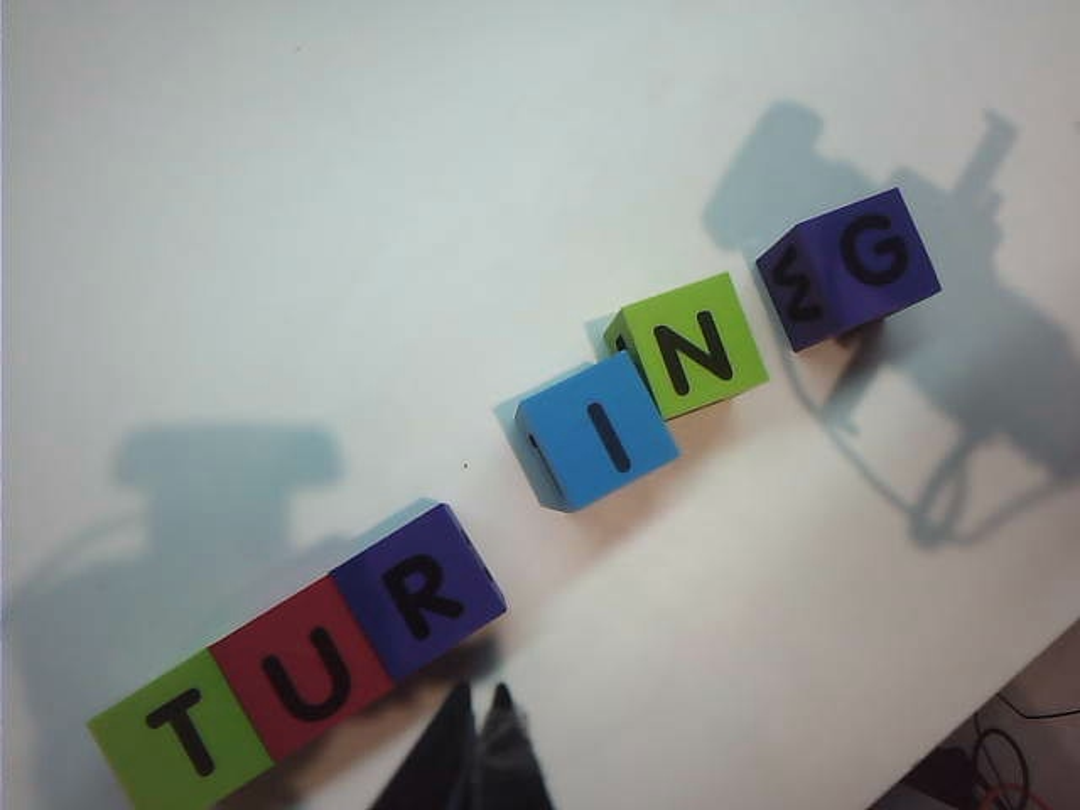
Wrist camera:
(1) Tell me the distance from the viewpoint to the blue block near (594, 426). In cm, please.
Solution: 31.3 cm.
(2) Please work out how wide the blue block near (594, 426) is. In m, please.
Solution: 0.051 m.
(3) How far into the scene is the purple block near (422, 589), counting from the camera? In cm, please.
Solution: 29.8 cm.
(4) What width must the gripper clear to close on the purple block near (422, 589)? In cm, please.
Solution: 5.2 cm.
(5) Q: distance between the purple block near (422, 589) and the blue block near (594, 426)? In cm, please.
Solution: 9.4 cm.
